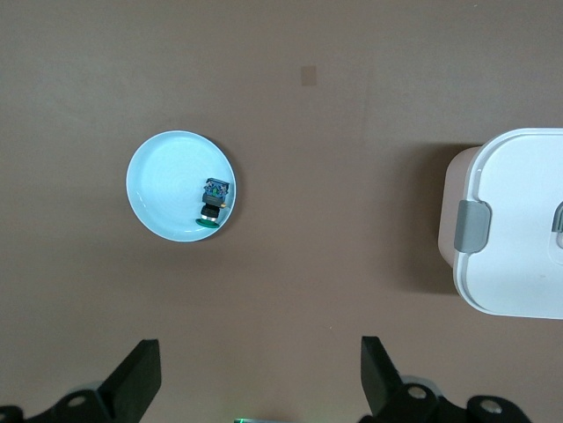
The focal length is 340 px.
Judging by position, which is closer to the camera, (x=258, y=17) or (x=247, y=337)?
(x=258, y=17)

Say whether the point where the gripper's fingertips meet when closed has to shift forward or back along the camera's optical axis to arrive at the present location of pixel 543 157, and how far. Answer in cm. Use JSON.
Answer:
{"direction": "forward", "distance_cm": 23.2}

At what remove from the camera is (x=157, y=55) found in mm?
540

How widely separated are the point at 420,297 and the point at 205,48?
1.807ft

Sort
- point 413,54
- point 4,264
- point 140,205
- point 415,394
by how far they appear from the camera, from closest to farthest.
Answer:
1. point 415,394
2. point 413,54
3. point 140,205
4. point 4,264

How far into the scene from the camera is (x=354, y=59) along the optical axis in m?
0.526

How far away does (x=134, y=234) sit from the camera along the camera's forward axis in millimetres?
604

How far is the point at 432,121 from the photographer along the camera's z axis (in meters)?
0.538

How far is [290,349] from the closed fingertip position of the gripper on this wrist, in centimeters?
50.4

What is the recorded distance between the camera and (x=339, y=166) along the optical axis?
0.560 meters

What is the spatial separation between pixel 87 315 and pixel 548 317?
0.748 meters

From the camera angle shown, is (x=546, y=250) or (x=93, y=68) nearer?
(x=546, y=250)

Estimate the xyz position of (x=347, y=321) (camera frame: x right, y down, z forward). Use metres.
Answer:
(0.113, 0.191, 0.615)

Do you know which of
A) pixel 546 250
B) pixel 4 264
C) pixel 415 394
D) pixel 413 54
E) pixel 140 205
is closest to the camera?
pixel 415 394

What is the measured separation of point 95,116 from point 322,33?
39.3 centimetres

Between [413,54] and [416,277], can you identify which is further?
[416,277]

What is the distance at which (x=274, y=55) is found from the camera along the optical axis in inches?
20.88

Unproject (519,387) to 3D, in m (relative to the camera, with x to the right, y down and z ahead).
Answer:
(0.431, 0.315, 0.620)

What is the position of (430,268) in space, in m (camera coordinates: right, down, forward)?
(0.253, 0.092, 0.587)

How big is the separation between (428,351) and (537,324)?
0.191 meters

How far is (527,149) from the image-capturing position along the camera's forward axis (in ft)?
1.296

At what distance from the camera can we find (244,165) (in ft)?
1.864

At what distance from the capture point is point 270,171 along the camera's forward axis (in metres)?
0.568

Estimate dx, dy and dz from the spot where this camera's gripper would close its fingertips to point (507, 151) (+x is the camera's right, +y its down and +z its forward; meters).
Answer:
(0.272, -0.137, 0.232)

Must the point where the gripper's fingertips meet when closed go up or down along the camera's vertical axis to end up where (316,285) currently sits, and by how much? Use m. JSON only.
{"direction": "down", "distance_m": 0.061}

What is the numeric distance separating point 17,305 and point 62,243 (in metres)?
0.163

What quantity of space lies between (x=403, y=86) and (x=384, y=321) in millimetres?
399
